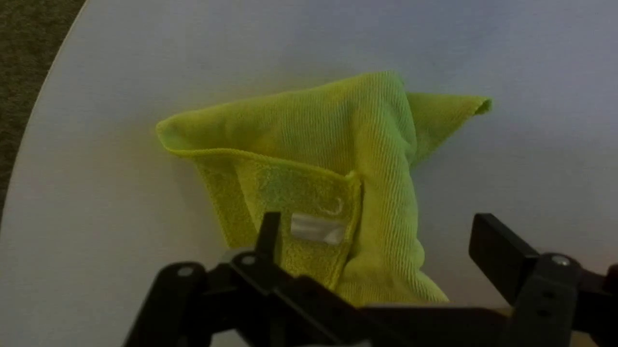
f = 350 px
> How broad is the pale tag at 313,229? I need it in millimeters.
19 mm.
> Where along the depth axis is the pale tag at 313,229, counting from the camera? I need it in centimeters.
26.7 cm.
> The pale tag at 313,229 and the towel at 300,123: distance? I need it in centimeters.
8.1 cm.
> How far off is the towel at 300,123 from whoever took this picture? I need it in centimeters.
24.7 cm.
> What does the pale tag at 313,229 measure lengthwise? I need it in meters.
0.040 m.
